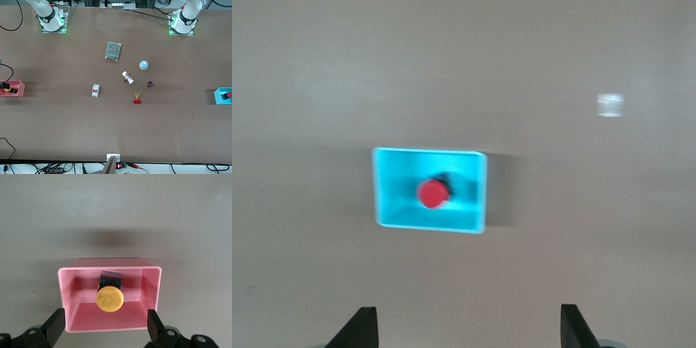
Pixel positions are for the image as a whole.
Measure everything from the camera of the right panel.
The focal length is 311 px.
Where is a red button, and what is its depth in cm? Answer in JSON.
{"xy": [431, 193], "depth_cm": 40.0}
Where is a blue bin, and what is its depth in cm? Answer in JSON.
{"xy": [388, 197], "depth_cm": 44.1}
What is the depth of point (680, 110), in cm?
41.9
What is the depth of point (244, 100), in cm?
47.2
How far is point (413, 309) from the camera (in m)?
0.531
